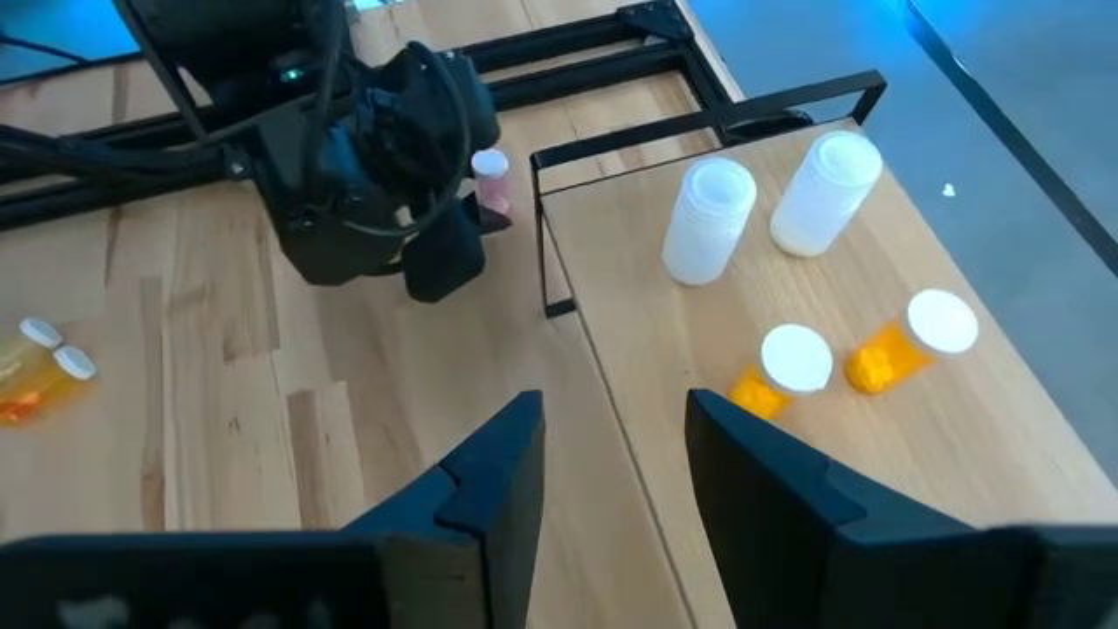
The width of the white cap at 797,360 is 2.7 centimetres.
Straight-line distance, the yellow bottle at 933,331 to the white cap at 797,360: 5.5 centimetres.
